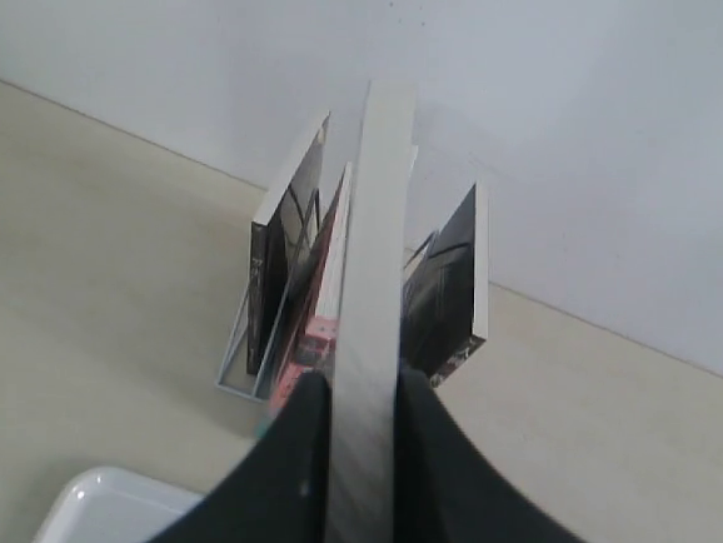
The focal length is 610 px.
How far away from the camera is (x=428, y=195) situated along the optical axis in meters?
0.64

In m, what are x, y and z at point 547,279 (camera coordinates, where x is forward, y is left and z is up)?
(0.675, -0.203, -0.009)

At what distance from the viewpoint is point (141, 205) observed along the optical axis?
664 millimetres

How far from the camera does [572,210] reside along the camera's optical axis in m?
0.60

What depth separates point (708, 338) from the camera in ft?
2.17

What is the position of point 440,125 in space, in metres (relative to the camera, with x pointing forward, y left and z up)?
(0.579, -0.075, 0.138)

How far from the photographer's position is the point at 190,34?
600 millimetres

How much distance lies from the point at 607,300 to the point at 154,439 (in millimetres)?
473

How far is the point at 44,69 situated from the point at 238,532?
764 millimetres

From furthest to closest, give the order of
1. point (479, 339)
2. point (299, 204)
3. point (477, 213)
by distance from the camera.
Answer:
point (299, 204), point (477, 213), point (479, 339)

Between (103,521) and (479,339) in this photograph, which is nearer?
(479,339)

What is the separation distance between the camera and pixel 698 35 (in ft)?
1.48

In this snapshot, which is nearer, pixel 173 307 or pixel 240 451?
pixel 240 451

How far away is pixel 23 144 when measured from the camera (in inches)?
26.76

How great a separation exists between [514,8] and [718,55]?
0.15 meters

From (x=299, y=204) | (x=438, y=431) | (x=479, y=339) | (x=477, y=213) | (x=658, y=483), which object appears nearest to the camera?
(x=438, y=431)

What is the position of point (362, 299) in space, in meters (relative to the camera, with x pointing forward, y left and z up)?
(0.118, 0.000, -0.005)

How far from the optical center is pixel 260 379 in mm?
560

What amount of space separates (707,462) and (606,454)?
11.1cm

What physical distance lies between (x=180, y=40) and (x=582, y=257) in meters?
0.46

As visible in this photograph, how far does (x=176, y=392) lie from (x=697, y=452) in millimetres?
509

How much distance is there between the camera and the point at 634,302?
657 millimetres

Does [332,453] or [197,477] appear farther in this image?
[197,477]
